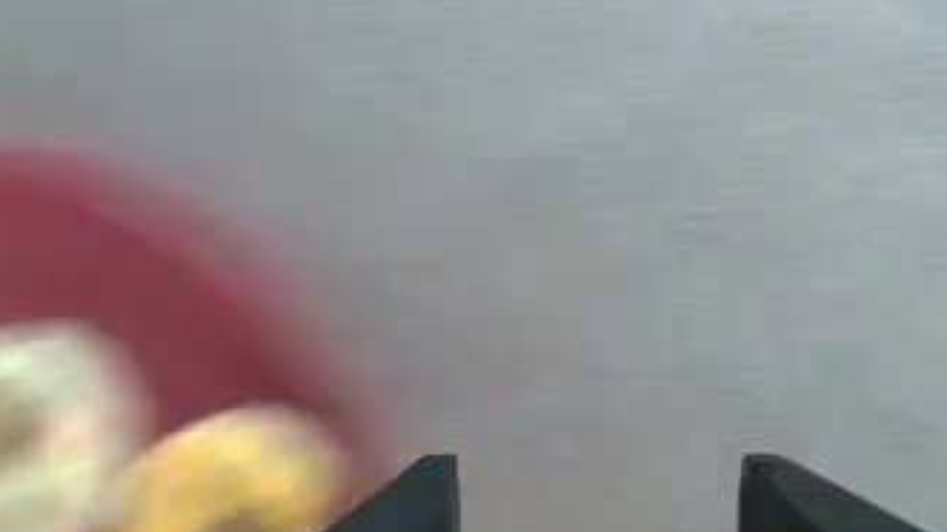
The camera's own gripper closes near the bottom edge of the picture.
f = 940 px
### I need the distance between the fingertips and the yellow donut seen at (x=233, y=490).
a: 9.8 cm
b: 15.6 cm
a

